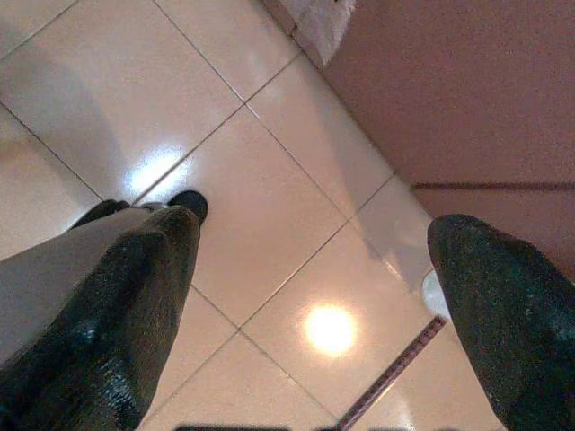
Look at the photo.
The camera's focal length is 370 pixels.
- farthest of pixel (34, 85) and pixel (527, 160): pixel (34, 85)
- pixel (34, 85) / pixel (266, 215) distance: 44.4cm
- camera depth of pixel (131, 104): 62.0cm
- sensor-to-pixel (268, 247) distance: 68.6cm
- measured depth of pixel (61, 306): 6.0cm
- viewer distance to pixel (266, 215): 68.5cm
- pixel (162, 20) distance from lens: 62.1cm
